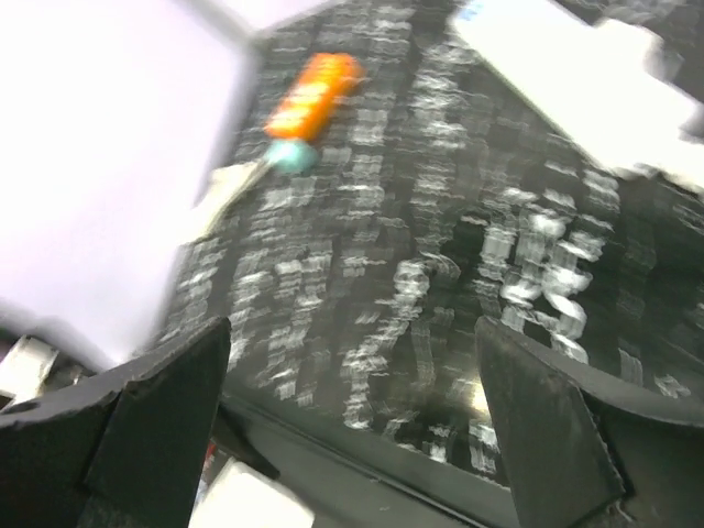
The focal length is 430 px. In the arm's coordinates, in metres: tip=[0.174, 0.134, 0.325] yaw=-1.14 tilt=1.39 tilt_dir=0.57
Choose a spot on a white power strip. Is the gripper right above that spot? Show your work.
White power strip: at (583, 74)
Spot straight below the gripper: (571, 421)
Error right in the picture ≈ 0.094 m
Error up in the picture ≈ 0.322 m
Picture right, in the arm's axes = (cos(yaw), sin(yaw)) = (cos(-1.14), sin(-1.14)) = (0.418, -0.909)
Picture up, in the arm's axes = (-sin(yaw), cos(yaw)) = (0.909, 0.418)
Move = error right × picture right + error up × picture up = 0.094 × (0.418, -0.909) + 0.322 × (0.909, 0.418) = (0.332, 0.049) m
Goal = tip + move = (0.174, 0.134) + (0.332, 0.049) = (0.506, 0.183) m
Length of the move = √(0.332² + 0.049²) = 0.336 m
Lined up (within 0.02 m)? 0.336 ≥ 0.02, so no
